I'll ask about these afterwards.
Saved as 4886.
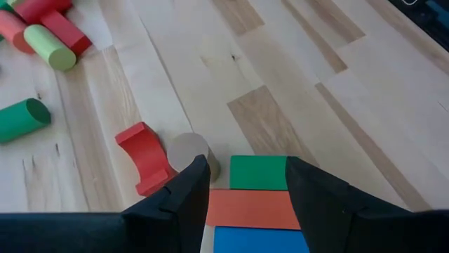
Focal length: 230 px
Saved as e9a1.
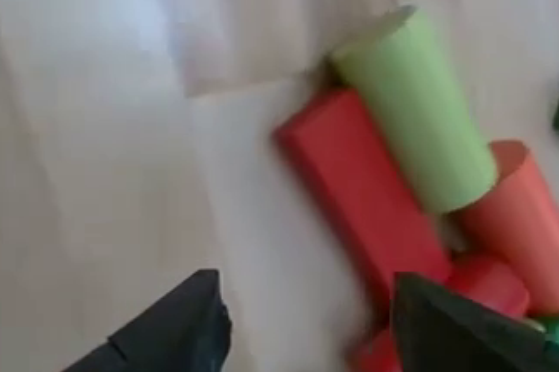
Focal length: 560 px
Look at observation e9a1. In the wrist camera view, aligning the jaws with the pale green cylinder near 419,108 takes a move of 3.6 centimetres to the right and 2.3 centimetres up.
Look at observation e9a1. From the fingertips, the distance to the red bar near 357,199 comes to 7.0 centimetres.
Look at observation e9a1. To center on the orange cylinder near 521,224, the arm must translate right.
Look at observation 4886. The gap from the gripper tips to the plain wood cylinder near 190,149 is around 6.4 centimetres.
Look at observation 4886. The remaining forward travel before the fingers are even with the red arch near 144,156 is 9.5 centimetres.
